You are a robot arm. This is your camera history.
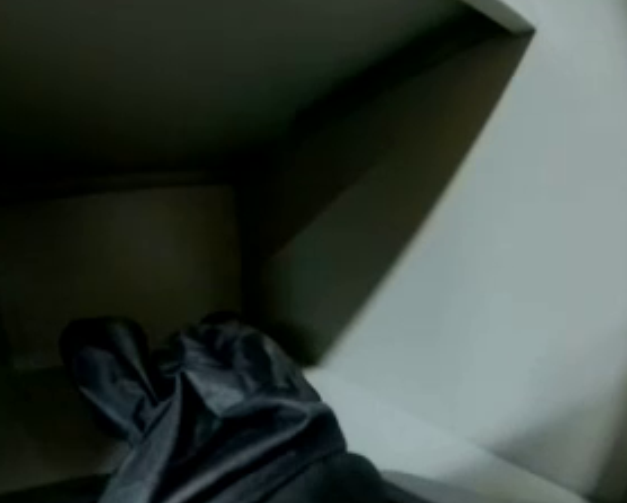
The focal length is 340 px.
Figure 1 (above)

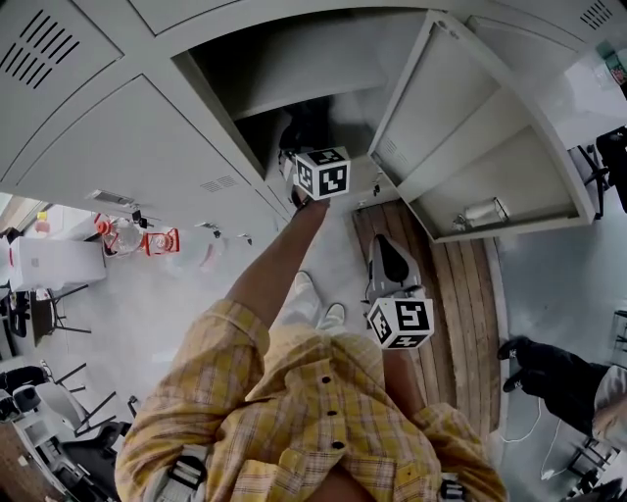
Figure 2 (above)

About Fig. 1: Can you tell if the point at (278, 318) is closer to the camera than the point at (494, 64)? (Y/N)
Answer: N.
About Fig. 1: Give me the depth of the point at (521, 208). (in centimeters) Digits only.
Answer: 14.2
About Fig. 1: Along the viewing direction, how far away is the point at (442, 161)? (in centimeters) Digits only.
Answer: 17.5
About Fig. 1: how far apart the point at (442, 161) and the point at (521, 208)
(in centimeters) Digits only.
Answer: 4.8
